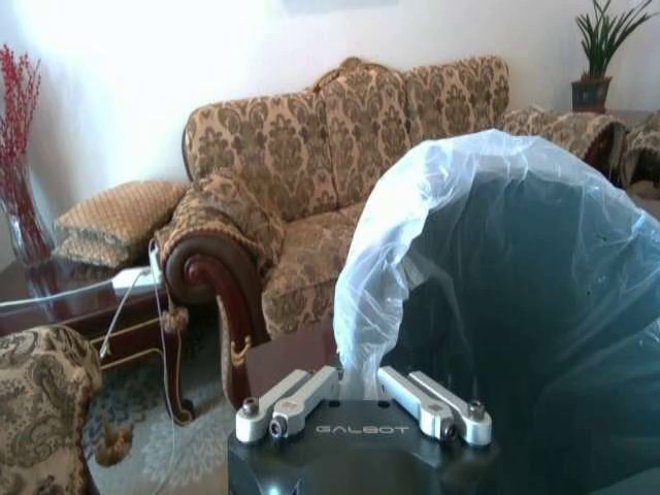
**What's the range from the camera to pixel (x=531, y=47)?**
262.5 centimetres

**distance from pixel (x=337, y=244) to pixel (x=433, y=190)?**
126.7 centimetres

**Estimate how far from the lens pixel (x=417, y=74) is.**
208.7 centimetres

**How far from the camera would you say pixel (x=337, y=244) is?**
151.4 centimetres

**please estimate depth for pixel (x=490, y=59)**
221.3 centimetres

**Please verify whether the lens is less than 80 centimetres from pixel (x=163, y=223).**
no

